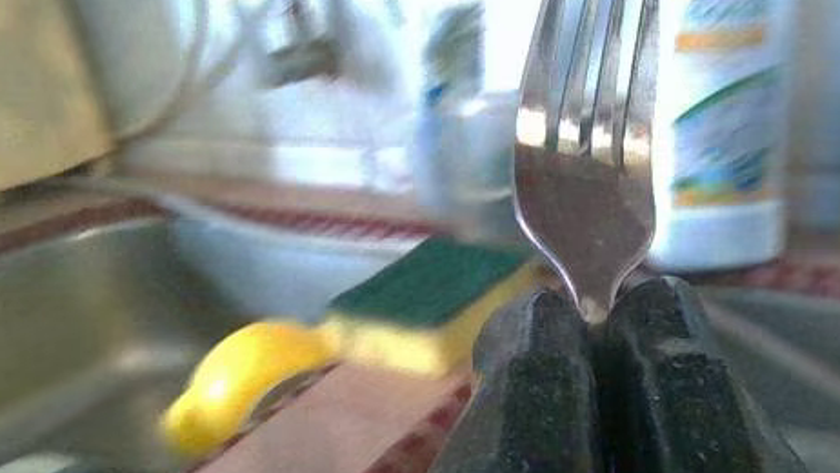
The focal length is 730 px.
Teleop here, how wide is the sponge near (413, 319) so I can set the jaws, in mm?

About 98 millimeters.

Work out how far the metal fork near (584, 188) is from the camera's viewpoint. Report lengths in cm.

Looks like 11.6 centimeters.

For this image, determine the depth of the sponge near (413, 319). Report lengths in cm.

It's 32.2 centimeters away.

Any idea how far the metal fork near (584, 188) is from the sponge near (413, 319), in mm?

About 217 millimeters, straight-line.

